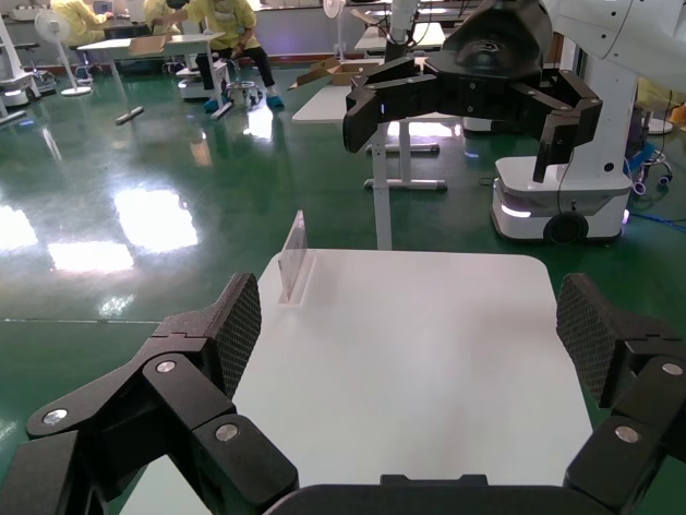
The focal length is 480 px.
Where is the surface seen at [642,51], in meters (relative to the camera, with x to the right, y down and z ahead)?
(0.313, -0.215, 0.470)

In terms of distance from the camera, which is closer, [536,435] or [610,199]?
[536,435]

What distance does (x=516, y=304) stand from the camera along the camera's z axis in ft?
2.800

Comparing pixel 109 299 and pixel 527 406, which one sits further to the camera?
pixel 109 299

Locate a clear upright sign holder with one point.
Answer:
(296, 260)

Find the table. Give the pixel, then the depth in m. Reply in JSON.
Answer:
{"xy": [410, 356], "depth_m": 0.753}

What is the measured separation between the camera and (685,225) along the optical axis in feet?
6.923

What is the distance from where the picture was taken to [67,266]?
231.9 cm

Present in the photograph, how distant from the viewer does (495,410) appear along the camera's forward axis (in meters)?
0.660

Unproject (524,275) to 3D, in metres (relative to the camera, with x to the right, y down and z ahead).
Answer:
(0.366, 0.037, 0.930)

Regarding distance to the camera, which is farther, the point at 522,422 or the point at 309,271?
the point at 309,271

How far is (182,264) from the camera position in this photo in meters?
2.317

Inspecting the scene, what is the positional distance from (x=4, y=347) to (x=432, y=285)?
1764 millimetres

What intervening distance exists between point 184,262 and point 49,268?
0.608 meters

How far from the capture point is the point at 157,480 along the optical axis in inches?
23.23

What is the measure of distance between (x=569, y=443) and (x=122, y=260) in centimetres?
222.6

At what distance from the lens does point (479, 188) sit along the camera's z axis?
108.63 inches

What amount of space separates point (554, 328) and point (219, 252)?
188.5 cm

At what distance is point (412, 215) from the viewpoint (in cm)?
249.6
